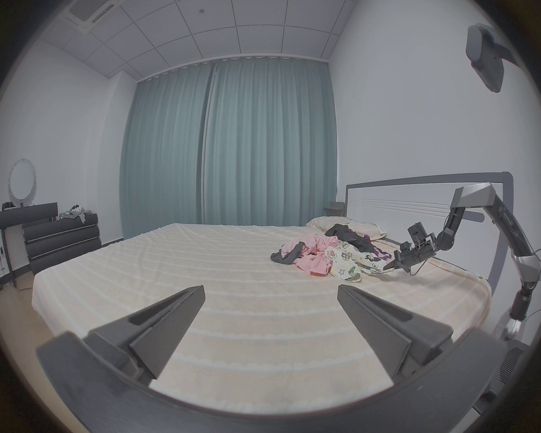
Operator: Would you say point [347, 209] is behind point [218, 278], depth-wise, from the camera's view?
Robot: Yes.
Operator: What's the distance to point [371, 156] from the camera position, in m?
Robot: 1.08
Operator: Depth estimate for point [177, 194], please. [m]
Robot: 1.73
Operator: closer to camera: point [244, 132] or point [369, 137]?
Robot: point [369, 137]
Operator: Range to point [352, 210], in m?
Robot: 1.38
